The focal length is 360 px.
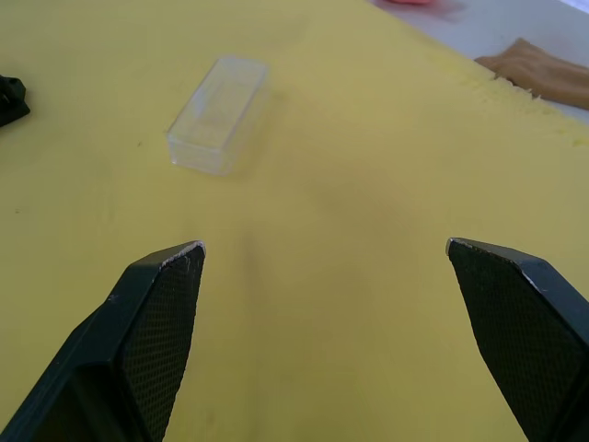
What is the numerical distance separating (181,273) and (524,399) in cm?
7.6

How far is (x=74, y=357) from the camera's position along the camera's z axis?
2.20 inches

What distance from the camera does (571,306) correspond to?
6.3 cm

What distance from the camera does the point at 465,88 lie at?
0.32 metres

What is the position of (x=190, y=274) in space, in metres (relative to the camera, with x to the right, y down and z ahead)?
(-0.027, 0.014, 0.091)

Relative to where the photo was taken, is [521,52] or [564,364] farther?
[521,52]

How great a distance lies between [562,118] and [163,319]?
1.205 ft

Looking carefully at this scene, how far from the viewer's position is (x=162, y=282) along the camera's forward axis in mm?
72

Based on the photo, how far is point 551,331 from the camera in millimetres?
62

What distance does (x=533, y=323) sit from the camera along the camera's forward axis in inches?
2.64

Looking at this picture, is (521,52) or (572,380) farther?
(521,52)

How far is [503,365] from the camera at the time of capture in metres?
0.08

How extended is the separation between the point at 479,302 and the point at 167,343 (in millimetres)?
72

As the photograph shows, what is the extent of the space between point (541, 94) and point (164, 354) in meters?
0.41

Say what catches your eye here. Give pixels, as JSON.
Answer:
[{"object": "cover", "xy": [216, 113]}]

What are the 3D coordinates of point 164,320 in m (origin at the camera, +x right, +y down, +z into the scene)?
(-0.027, 0.020, 0.071)

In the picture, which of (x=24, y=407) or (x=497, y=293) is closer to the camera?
(x=24, y=407)

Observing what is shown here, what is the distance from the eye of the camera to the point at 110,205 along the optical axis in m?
0.19
